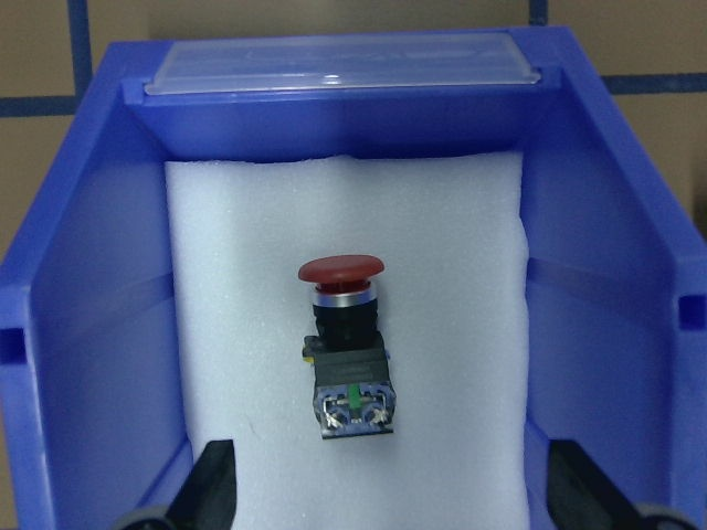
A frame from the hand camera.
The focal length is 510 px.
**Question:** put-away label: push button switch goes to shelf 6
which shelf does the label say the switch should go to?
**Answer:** shelf 6

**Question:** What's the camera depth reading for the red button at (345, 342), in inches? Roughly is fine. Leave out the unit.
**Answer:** 9

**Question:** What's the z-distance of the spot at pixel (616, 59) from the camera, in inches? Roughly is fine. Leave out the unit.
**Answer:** 11

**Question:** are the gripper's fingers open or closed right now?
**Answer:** the gripper is open, with a wide gap between its two fingers.

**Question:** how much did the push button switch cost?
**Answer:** can't tell from the photo

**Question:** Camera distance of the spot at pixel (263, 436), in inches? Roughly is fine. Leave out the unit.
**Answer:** 10

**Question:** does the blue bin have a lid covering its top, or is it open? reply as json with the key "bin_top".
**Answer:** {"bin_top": "open"}

